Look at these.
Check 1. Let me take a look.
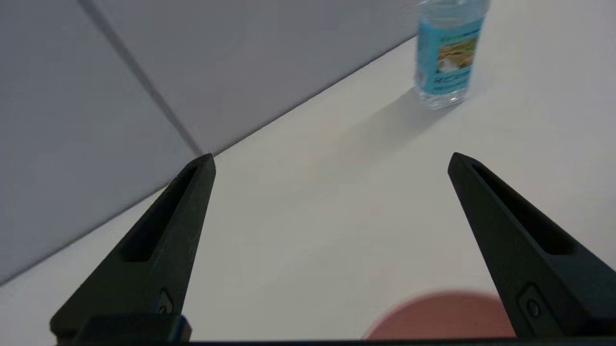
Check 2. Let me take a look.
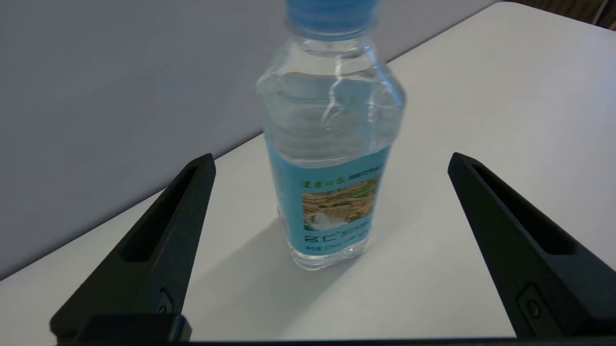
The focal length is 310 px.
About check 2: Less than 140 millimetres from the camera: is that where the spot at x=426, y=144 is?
nope
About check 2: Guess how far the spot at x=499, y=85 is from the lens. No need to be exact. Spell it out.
three hundred forty-six millimetres
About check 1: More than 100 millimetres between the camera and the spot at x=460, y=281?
yep
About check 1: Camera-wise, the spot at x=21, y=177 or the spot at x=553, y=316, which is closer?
the spot at x=553, y=316
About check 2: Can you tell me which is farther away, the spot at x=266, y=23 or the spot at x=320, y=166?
the spot at x=266, y=23
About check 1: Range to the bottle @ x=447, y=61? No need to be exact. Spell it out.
three hundred twenty-seven millimetres
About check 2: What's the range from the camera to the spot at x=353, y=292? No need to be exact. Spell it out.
two hundred one millimetres
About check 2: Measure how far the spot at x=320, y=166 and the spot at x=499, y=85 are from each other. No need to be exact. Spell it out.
three hundred thirteen millimetres
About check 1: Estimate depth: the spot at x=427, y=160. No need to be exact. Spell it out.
three hundred forty-one millimetres
